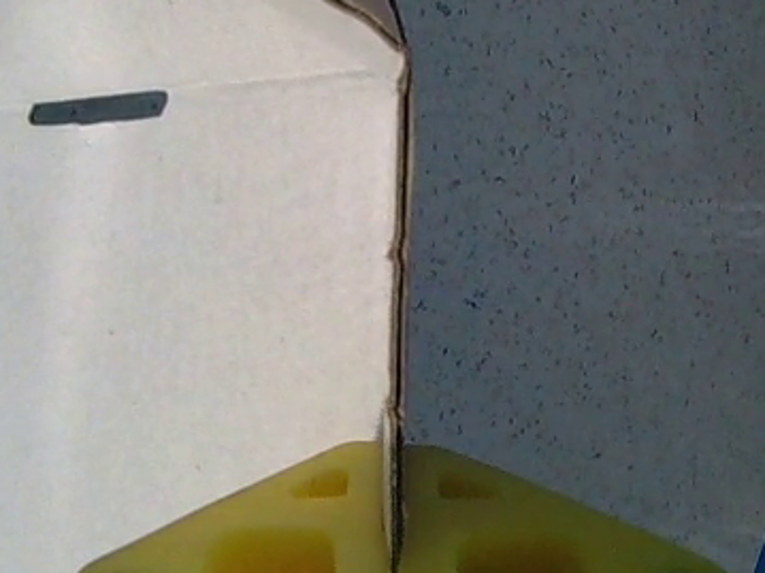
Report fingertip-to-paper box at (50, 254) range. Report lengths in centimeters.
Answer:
10.7 cm
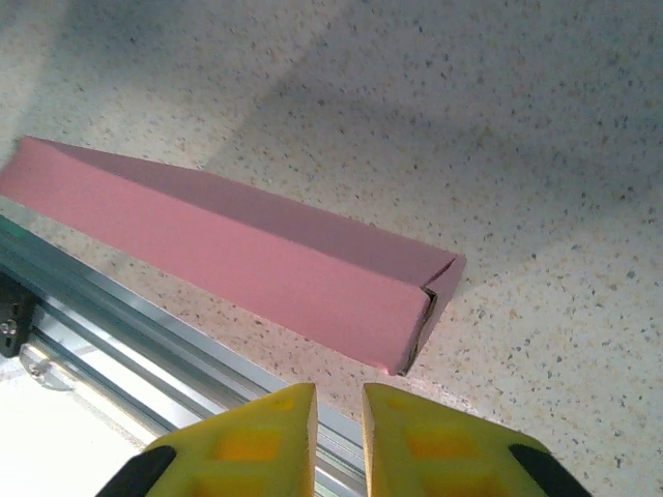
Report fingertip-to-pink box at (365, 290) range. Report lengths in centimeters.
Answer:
4.0 cm
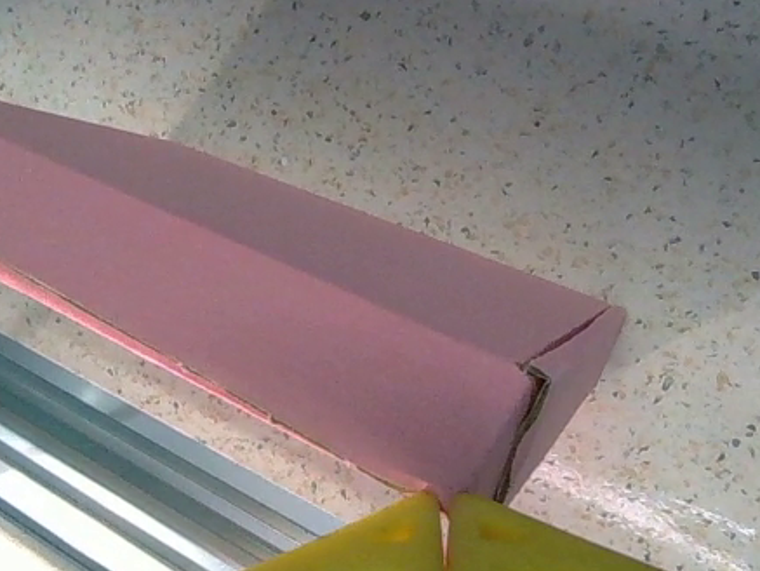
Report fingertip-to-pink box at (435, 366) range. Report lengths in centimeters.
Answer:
2.5 cm
